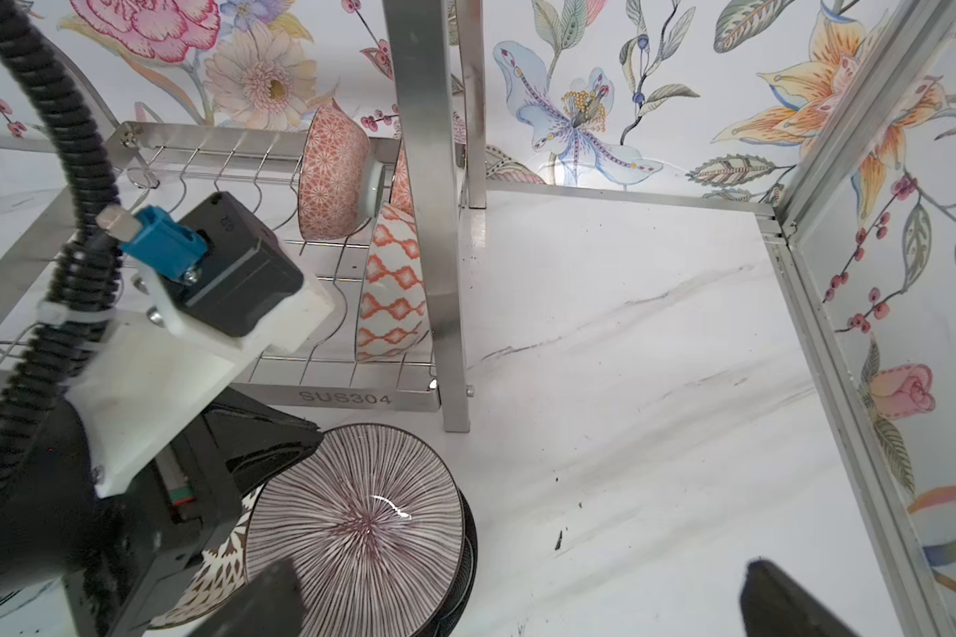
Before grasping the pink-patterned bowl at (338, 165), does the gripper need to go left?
Yes
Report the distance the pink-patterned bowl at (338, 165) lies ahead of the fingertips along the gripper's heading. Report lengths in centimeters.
~34 cm
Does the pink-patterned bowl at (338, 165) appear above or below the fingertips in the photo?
Above
